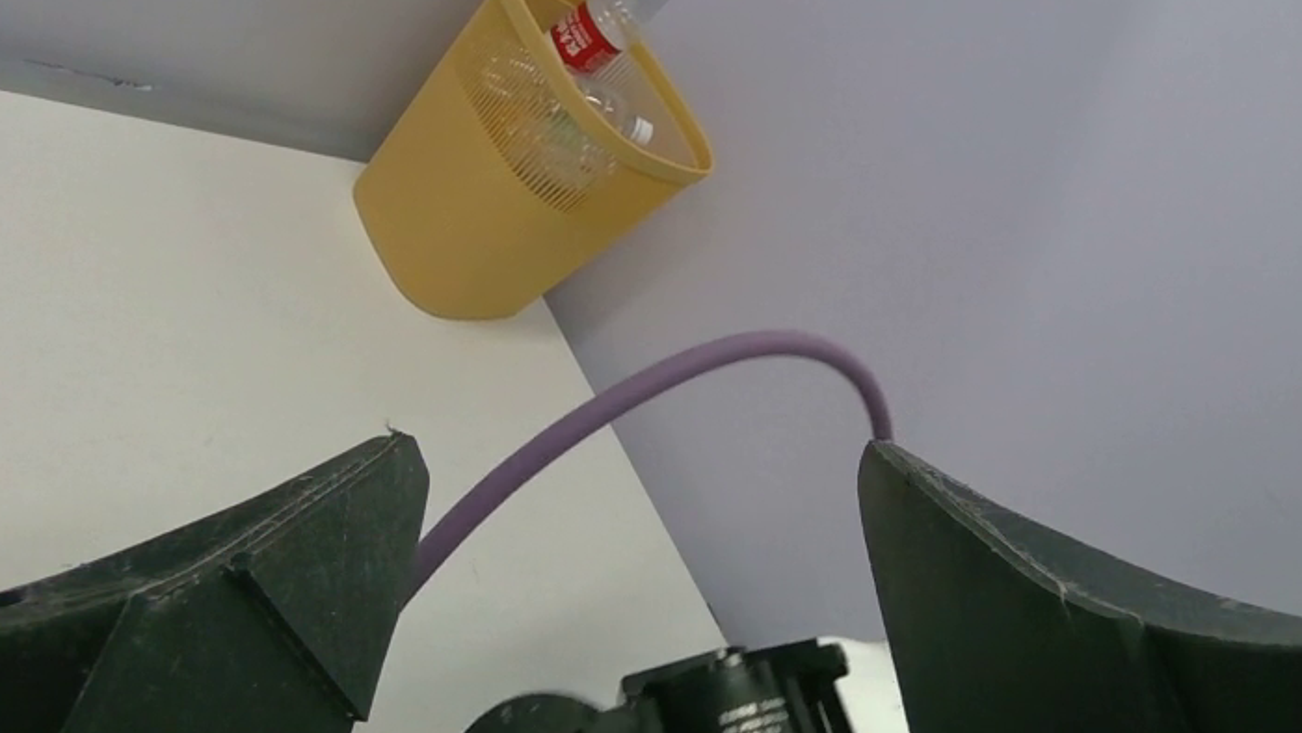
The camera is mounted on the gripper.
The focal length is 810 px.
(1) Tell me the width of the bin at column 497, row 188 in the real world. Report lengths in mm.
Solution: 241 millimeters
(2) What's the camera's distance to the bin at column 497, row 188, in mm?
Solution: 743 millimeters
